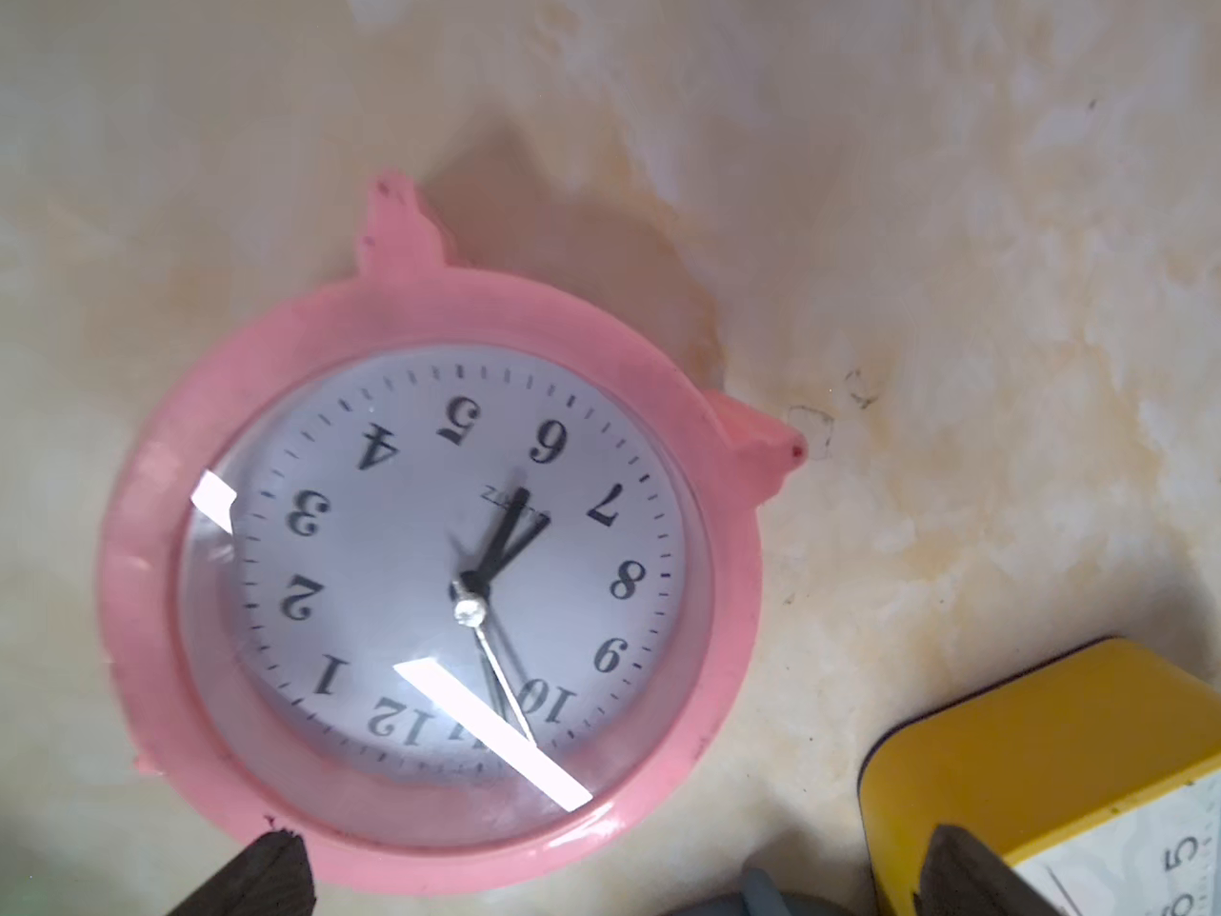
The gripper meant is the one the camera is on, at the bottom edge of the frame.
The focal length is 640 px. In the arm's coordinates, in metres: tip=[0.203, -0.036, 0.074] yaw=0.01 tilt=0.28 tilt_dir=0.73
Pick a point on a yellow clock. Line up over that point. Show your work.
Yellow clock: at (1170, 848)
Where the gripper would land: (573, 752)
Gap right in the picture: about 0.163 m
Gap up in the picture: about -0.057 m
Picture right, in the arm's axes = (cos(yaw), sin(yaw)) = (cos(0.01), sin(0.01)) = (1.000, 0.010)
Picture up, in the arm's axes = (-sin(yaw), cos(yaw)) = (-0.010, 1.000)
Move = gap right * picture right + gap up * picture up = 0.163 * (1.000, 0.010) + (-0.057) * (-0.010, 1.000) = (0.164, -0.055) m
New position = tip + move = (0.203, -0.036) + (0.164, -0.055) = (0.367, -0.091) m
Distance to move = sqrt(0.164^2 + (-0.055)^2) = 0.173 m
Lined up before the move (within 0.02 m)? 0.173 >= 0.02, so no
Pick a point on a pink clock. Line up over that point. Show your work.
Pink clock: at (434, 547)
Where the gripper would land: (573, 752)
Gap right in the picture: about -0.023 m
Gap up in the picture: about 0.040 m
Picture right, in the arm's axes = (cos(yaw), sin(yaw)) = (cos(0.01), sin(0.01)) = (1.000, 0.010)
Picture up, in the arm's axes = (-sin(yaw), cos(yaw)) = (-0.010, 1.000)
Move = gap right * picture right + gap up * picture up = -0.023 * (1.000, 0.010) + 0.040 * (-0.010, 1.000) = (-0.023, 0.040) m
New position = tip + move = (0.203, -0.036) + (-0.023, 0.040) = (0.180, 0.004) m
Distance to move = sqrt((-0.023)^2 + 0.040^2) = 0.046 m
Lined up before the move (within 0.02 m)? 0.046 >= 0.02, so no
